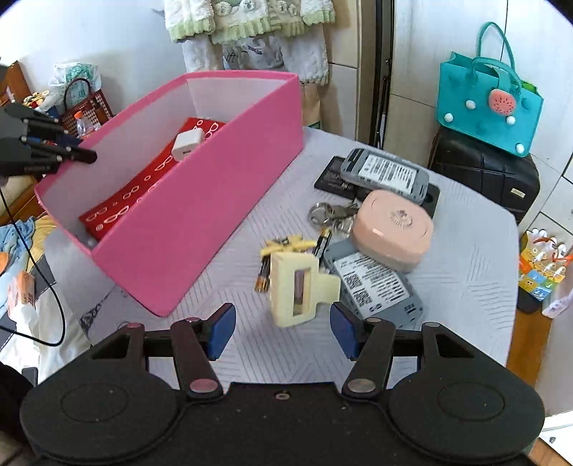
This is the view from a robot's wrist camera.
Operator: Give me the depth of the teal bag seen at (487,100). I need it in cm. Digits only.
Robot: 44.5
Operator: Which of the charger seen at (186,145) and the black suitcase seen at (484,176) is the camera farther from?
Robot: black suitcase
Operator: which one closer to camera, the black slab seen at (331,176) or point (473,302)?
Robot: point (473,302)
